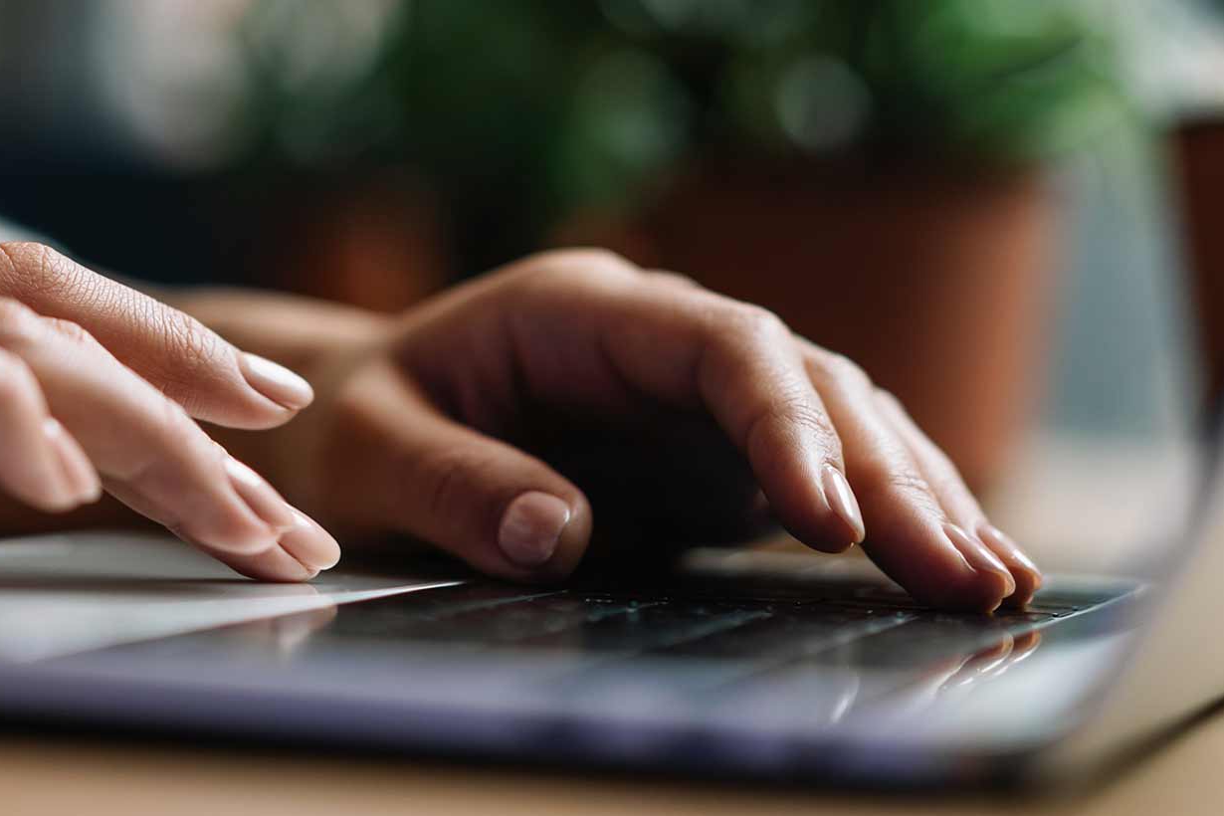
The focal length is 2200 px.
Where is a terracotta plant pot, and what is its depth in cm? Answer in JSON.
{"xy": [888, 282], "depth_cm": 59.1}
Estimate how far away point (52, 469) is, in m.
0.210
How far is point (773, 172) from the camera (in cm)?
60.6
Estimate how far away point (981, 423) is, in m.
0.589
